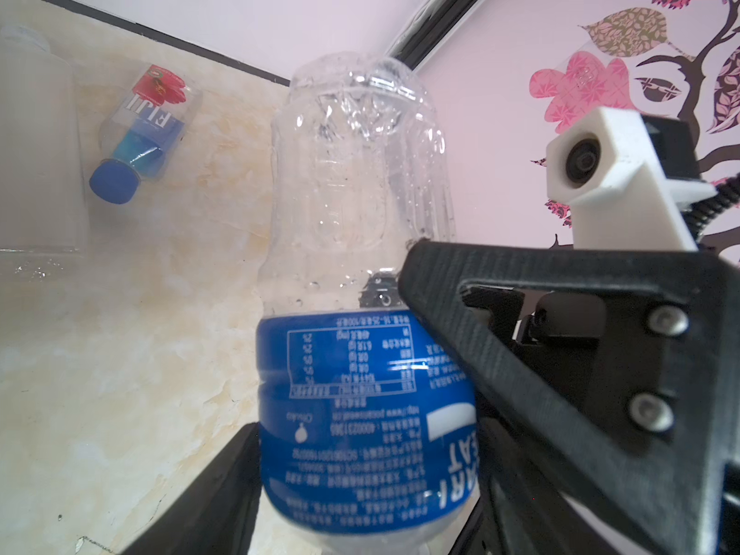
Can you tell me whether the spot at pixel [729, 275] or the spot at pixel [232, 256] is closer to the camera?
The spot at pixel [729, 275] is nearer the lens.
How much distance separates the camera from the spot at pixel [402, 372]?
7.4 cm or so.
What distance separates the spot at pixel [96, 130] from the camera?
29.9 cm, roughly.
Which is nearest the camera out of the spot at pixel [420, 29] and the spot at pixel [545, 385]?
The spot at pixel [545, 385] sits closer.
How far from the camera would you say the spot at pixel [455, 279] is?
It's 8.0 cm away.
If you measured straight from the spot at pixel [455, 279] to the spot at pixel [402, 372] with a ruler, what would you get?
Estimated: 2.6 cm.
